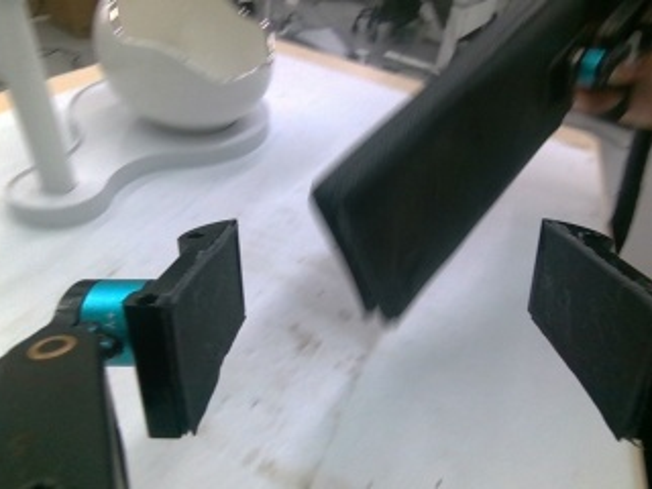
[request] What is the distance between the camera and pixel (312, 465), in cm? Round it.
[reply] 19 cm
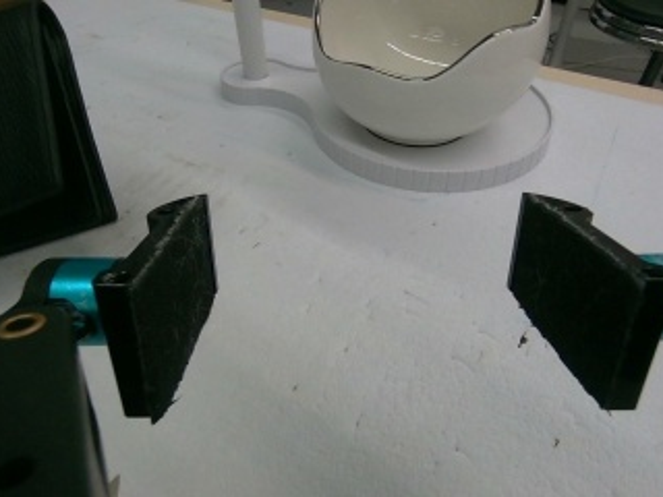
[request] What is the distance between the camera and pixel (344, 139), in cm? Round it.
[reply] 29 cm
